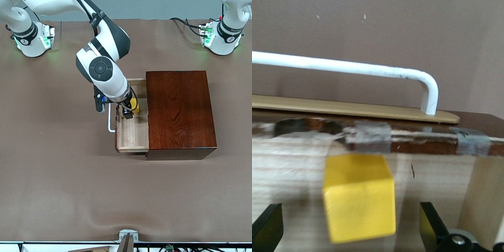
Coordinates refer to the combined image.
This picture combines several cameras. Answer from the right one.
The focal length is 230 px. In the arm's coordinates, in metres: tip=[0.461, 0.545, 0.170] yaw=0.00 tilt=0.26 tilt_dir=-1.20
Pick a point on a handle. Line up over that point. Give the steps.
Handle: at (312, 67)
Spot straight below the gripper: (351, 206)
Error right in the image ~ -0.021 m
Error up in the image ~ 0.095 m
Image right, in the arm's axes = (cos(yaw), sin(yaw)) = (cos(0.00), sin(0.00)) = (1.000, 0.000)
Image up, in the arm's axes = (-sin(yaw), cos(yaw)) = (0.000, 1.000)
Move = error right * image right + error up * image up = -0.021 * (1.000, 0.000) + 0.095 * (0.000, 1.000) = (-0.021, 0.095) m
Target = tip + move = (0.461, 0.545) + (-0.021, 0.095) = (0.440, 0.640) m
Distance to move = sqrt((-0.021)**2 + 0.095**2) = 0.097 m
Lined up before moving (within 0.02 m)? 0.097 >= 0.02, so no
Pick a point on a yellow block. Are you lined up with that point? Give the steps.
Yellow block: at (359, 197)
Spot straight below the gripper: (351, 206)
Error right in the image ~ 0.005 m
Error up in the image ~ 0.012 m
Image right, in the arm's axes = (cos(yaw), sin(yaw)) = (cos(0.00), sin(0.00)) = (1.000, 0.000)
Image up, in the arm's axes = (-sin(yaw), cos(yaw)) = (0.000, 1.000)
Move = error right * image right + error up * image up = 0.005 * (1.000, 0.000) + 0.012 * (0.000, 1.000) = (0.005, 0.012) m
Target = tip + move = (0.461, 0.545) + (0.005, 0.012) = (0.466, 0.557) m
Distance to move = sqrt(0.005**2 + 0.012**2) = 0.013 m
Lined up (within 0.02 m)? 0.013 < 0.02, so yes
